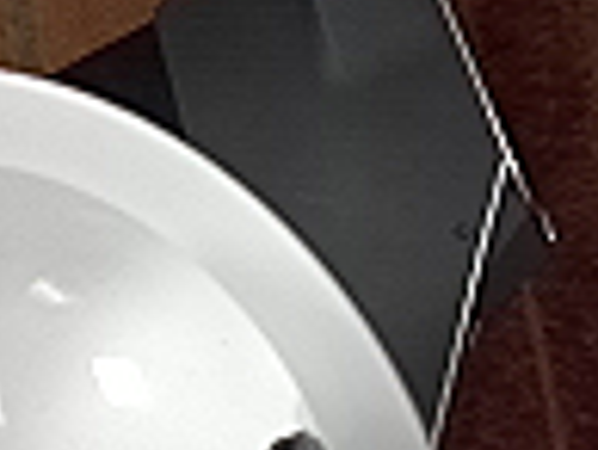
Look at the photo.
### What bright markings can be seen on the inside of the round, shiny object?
White glare spots

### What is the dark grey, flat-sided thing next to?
It is next to a round white bowl-like object.

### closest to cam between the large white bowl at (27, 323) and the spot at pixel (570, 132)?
The large white bowl at (27, 323) is nearer the lens.

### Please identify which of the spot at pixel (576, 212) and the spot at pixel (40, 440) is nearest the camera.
The nearer one is the spot at pixel (40, 440).

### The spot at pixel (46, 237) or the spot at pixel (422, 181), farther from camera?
The spot at pixel (422, 181), by depth.

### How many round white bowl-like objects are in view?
One

